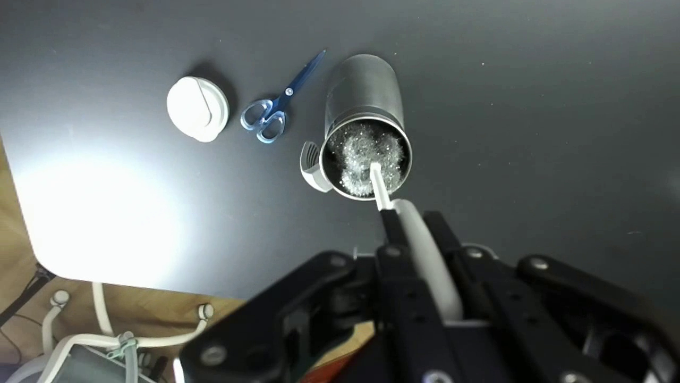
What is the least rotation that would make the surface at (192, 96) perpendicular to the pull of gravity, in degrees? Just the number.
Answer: 2
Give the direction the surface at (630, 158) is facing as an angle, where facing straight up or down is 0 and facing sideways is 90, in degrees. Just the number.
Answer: 0
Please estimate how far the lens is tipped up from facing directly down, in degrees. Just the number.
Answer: 28
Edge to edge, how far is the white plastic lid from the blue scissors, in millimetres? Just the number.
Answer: 17
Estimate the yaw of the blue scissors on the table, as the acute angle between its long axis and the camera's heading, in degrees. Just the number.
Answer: 43
